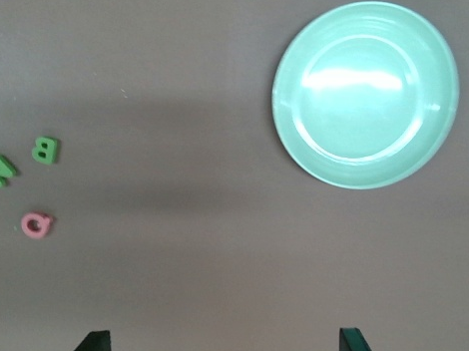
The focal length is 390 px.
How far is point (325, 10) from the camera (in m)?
0.416
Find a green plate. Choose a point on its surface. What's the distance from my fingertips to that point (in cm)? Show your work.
Where the fingertips would meet: at (225, 335), depth ≈ 16.4 cm
Green plate: at (365, 95), depth ≈ 43.3 cm
Forward = object depth − fingertip depth = 43.3 − 16.4 = 26.9 cm
Right of the fingertips ≈ 14.0 cm
Down from the fingertips ≈ -17.2 cm
Total distance = √(forward² + right² + down²) = √(26.9² + 14.0² + (-17.2)²) = 34.9 cm
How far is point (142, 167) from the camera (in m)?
0.465
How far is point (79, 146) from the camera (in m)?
0.460
